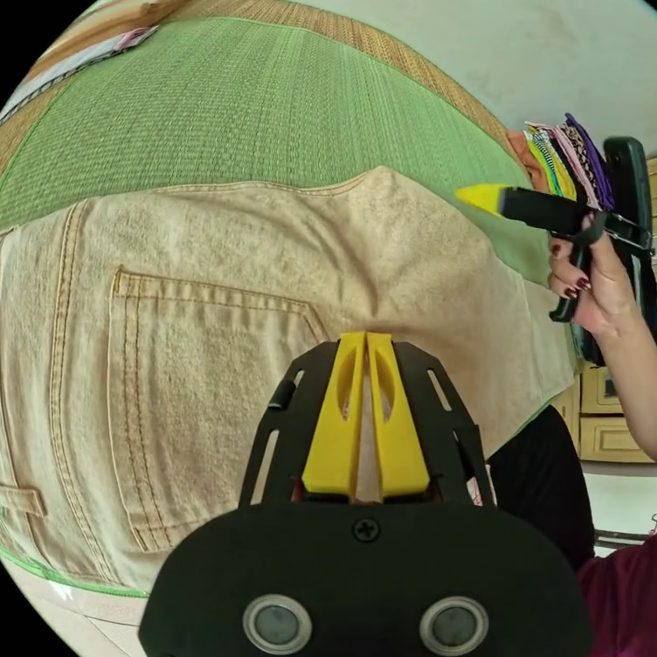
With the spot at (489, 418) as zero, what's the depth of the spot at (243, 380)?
Roughly -5.6 inches.
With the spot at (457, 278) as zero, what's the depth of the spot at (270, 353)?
Roughly -5.5 inches.
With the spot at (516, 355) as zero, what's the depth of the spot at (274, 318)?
Roughly -7.7 inches.
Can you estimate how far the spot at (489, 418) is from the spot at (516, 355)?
Around 7.4 inches.
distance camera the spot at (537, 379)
It's about 19.5 inches away.
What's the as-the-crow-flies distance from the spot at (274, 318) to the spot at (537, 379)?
~26.5 inches
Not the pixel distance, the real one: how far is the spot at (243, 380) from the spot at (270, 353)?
Straight line: 1.5 inches.
